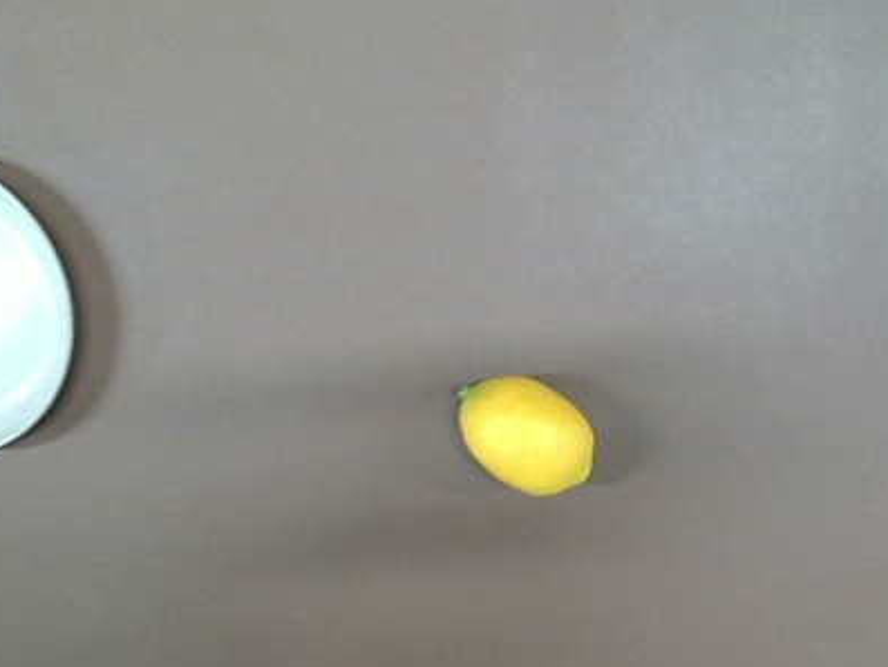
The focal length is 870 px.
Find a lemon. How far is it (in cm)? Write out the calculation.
Position in the image: (524, 433)
Endpoints: (464, 436), (593, 436)
Size in the image = 593 − 464 = 129 px
Physical size ≈ 7.7 cm
Distance from the camera = focal length × physical size / size in the image = 870 × 7.7 / 129 = 51.9 cm
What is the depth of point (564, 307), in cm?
53.8
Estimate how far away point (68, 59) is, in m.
0.545
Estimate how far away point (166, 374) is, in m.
0.580
